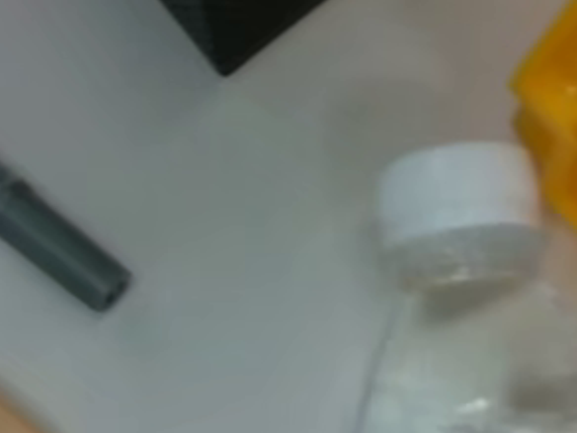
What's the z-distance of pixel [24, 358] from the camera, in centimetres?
Pixel [24, 358] is at a depth of 26.5 centimetres.

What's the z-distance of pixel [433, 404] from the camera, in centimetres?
Pixel [433, 404] is at a depth of 22.2 centimetres.

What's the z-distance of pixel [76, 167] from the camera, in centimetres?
Pixel [76, 167] is at a depth of 27.6 centimetres.

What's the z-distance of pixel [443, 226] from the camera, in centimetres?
Pixel [443, 226] is at a depth of 23.2 centimetres.

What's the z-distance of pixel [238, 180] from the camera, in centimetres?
Pixel [238, 180] is at a depth of 27.5 centimetres.

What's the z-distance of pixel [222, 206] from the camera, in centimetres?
Pixel [222, 206] is at a depth of 27.4 centimetres.

